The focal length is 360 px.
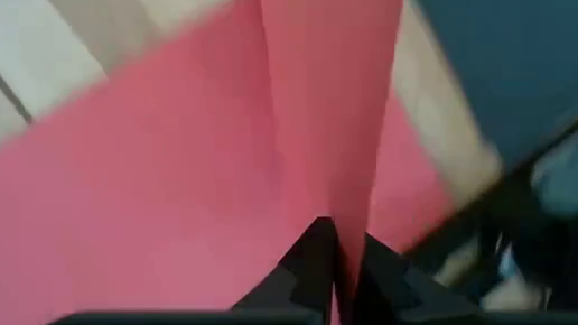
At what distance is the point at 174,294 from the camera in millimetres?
279

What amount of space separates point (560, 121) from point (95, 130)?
1.189 ft

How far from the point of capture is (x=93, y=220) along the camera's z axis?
259 millimetres

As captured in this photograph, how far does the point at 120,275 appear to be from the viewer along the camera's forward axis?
27.0 cm

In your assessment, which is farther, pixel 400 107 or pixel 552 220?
pixel 400 107

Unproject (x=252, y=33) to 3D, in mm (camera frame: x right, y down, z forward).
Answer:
(-24, -87, 249)

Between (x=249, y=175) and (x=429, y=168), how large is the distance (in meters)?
0.143

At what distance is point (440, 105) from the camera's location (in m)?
0.278

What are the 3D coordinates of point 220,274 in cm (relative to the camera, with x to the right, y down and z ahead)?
(-5.3, 8.7, 28.2)

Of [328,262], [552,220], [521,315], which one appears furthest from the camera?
[552,220]

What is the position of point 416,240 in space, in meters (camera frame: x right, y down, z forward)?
(0.107, 0.066, 0.300)

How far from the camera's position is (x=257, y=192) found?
0.897ft

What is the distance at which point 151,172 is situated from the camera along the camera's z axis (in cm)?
25.9

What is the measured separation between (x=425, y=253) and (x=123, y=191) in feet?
0.780

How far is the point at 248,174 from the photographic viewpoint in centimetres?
26.9

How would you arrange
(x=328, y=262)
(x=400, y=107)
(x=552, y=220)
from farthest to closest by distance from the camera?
(x=400, y=107) > (x=552, y=220) > (x=328, y=262)

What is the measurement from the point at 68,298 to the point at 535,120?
392mm

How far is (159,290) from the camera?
0.908ft

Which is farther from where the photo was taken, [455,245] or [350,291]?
[455,245]

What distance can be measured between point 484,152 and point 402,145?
0.074 metres

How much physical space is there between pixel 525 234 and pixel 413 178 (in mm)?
87

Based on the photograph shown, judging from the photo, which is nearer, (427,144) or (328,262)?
(328,262)

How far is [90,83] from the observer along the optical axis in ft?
0.791
